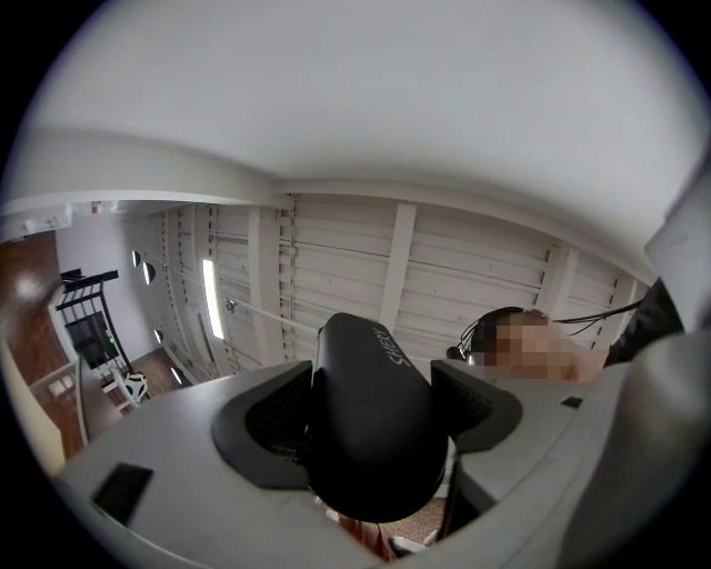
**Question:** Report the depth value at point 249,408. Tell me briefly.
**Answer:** The depth is 5.2 centimetres.

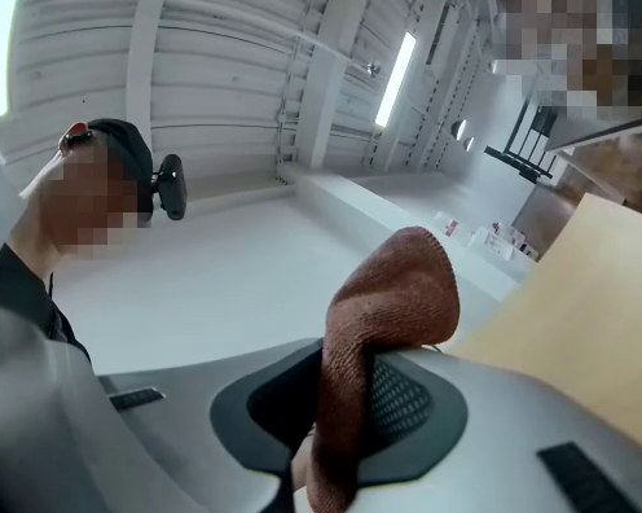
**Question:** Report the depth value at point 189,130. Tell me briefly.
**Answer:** The depth is 105.4 centimetres.

